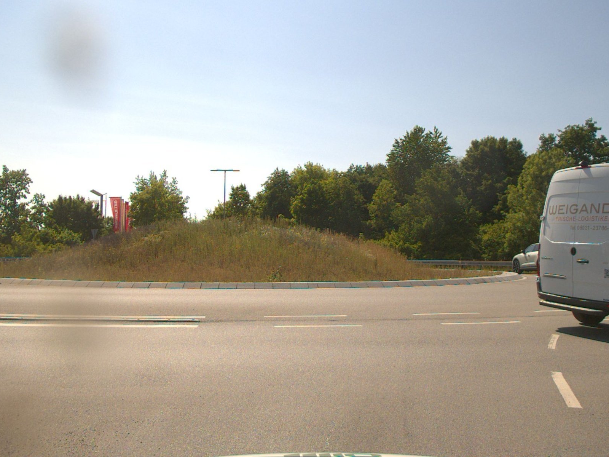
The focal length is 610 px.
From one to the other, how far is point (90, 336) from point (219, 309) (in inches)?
147

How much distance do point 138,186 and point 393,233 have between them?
119 feet

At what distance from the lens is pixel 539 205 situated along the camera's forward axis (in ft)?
34.3

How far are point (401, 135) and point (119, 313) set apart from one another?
64.9m

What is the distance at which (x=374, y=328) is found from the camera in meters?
9.91

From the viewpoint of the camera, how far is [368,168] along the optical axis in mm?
77030

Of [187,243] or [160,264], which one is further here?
[187,243]

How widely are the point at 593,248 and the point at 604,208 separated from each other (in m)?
0.59

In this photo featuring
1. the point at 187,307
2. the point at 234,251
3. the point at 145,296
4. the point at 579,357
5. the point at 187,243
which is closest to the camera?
the point at 579,357

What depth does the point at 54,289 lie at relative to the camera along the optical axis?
1749 cm

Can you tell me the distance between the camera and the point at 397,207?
68.2m

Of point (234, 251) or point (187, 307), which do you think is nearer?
point (187, 307)

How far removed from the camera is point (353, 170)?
257 ft

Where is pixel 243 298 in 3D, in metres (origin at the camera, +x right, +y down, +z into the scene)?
(-1.46, 1.59, 14.61)

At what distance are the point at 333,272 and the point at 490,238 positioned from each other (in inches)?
1128

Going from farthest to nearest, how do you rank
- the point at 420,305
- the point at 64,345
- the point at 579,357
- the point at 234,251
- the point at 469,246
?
the point at 469,246, the point at 234,251, the point at 420,305, the point at 64,345, the point at 579,357

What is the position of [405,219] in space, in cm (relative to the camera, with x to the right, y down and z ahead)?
(936, -78, 5682)

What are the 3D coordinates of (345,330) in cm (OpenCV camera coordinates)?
(63, 151, 956)

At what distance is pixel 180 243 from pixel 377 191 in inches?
1667

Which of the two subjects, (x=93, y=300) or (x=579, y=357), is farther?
(x=93, y=300)

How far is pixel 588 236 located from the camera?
9388mm

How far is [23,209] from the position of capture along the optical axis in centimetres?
5878

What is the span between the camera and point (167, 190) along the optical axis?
78307 mm
